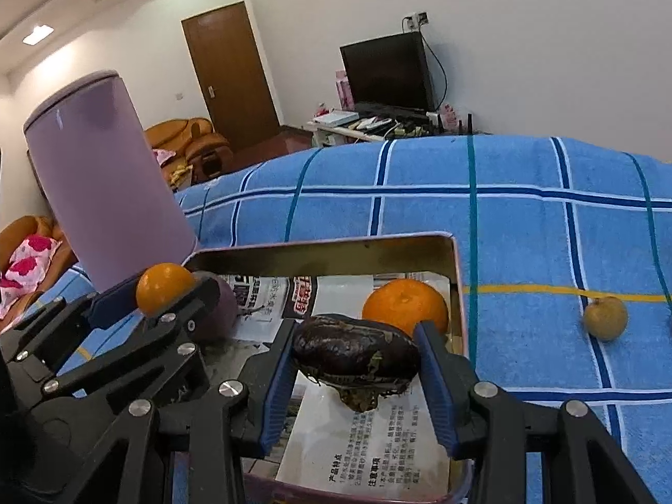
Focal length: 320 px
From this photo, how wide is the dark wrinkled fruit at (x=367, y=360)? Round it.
approximately 1 inch
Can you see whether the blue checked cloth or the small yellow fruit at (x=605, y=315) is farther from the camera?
the blue checked cloth
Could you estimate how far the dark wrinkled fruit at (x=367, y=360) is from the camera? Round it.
approximately 4 inches
